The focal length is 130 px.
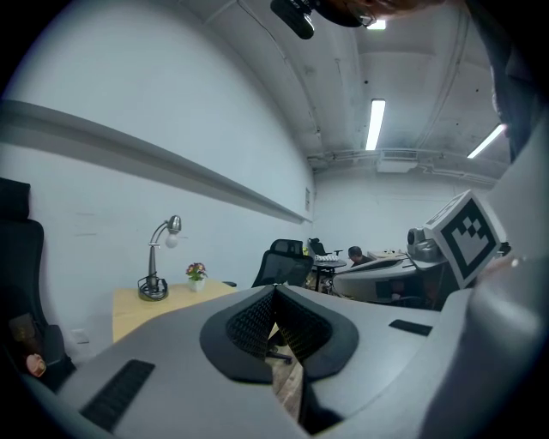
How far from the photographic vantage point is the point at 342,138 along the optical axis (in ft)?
8.30

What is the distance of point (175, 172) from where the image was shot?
761mm

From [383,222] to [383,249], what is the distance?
74.2 cm

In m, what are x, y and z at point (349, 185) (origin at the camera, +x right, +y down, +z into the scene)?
(2.240, -1.052, 3.463)

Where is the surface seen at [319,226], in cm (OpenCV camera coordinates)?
(133.3, 17.3, 368.0)

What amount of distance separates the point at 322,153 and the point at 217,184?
2887 millimetres

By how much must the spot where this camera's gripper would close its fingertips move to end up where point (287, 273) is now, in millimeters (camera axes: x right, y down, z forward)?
(113, 418, 986)

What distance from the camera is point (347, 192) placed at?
3460mm

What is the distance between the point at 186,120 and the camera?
634 mm

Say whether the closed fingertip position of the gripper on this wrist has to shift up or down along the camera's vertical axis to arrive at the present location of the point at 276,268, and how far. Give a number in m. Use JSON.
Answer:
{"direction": "down", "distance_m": 0.405}

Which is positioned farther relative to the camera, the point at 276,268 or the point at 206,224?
the point at 276,268

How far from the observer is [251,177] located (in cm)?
128.5

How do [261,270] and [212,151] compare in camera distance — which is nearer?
[212,151]

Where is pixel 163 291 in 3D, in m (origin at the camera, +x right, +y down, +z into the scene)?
(-0.524, 0.333, 0.457)

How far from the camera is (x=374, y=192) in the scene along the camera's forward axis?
3116mm

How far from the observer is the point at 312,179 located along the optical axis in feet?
12.34

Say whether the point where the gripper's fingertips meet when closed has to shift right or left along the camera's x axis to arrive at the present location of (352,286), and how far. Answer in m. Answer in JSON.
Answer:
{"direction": "right", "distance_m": 0.082}

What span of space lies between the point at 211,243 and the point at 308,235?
9.643ft

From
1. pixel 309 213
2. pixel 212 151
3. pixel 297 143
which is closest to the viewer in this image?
pixel 212 151

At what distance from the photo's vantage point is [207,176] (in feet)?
3.17

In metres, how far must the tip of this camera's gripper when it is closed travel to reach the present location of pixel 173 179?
1.02

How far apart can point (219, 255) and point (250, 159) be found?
1.00 meters

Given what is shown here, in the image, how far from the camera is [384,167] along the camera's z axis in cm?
275.9

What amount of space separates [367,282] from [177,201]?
1.06 m

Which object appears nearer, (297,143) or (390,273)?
(390,273)

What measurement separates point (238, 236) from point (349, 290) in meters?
1.31

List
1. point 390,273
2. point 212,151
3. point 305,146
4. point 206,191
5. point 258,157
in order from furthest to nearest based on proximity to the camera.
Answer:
point 305,146 → point 258,157 → point 206,191 → point 212,151 → point 390,273
